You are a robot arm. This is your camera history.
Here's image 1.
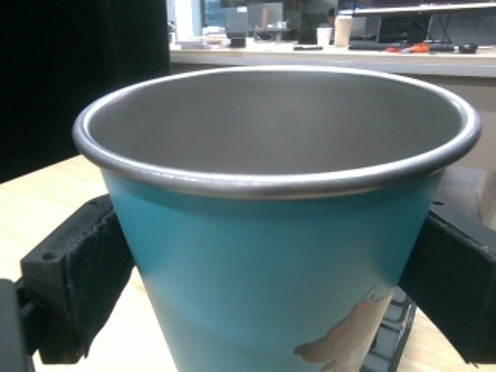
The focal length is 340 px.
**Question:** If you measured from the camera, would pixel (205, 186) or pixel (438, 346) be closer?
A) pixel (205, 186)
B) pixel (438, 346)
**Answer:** A

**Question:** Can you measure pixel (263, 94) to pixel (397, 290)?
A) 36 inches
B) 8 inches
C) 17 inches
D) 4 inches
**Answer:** B

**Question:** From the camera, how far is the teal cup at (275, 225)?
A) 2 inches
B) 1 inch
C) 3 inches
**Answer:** A

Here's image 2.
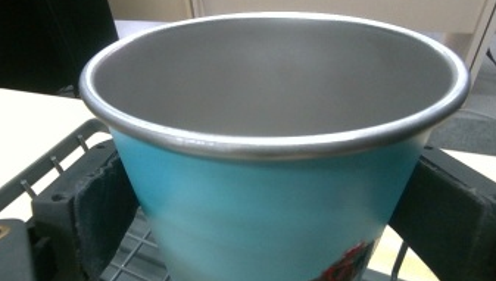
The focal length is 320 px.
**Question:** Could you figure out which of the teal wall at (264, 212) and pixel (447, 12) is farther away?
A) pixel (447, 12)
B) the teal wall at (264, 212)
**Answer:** A

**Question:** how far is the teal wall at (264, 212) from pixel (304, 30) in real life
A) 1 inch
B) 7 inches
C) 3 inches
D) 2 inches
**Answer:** C

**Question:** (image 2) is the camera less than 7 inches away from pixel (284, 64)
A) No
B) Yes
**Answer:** B

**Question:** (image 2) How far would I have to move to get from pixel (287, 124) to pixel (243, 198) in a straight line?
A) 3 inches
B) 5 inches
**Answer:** A

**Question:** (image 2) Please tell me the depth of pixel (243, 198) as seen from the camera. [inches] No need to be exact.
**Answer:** 2 inches

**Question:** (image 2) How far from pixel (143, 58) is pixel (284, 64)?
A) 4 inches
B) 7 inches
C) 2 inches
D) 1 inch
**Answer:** C

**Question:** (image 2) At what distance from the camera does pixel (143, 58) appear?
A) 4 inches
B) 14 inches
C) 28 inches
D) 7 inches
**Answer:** A

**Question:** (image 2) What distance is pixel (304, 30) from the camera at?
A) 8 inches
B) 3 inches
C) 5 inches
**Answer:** C

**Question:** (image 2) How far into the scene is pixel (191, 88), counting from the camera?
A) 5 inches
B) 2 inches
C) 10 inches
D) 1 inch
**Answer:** A

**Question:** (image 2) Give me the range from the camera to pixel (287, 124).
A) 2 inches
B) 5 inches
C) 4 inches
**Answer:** B

